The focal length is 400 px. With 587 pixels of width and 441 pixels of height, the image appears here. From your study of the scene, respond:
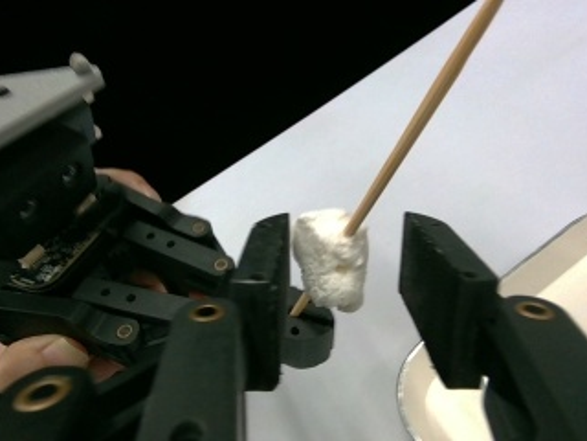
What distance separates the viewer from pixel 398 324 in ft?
0.701

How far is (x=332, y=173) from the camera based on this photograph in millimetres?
355

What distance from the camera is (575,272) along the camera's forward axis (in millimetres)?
185

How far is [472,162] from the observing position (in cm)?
27.9

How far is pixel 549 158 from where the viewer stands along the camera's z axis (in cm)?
24.6

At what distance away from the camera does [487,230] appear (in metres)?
0.230

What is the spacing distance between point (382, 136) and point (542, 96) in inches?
5.06

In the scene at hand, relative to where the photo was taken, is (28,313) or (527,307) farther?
(28,313)

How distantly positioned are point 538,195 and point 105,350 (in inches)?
9.39

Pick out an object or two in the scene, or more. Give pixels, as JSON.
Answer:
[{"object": "stick", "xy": [415, 120]}]

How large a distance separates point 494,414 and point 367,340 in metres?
0.155

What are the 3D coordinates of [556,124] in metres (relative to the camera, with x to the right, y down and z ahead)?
(0.183, -0.067, 0.265)

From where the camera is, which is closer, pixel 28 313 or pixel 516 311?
pixel 516 311

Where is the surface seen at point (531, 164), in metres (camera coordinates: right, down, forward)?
(0.154, -0.036, 0.250)

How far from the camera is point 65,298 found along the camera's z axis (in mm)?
151

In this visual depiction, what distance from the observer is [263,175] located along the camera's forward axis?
0.413 meters

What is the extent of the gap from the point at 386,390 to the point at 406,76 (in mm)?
341

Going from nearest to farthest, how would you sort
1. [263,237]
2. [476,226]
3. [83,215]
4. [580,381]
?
[580,381] → [263,237] → [83,215] → [476,226]
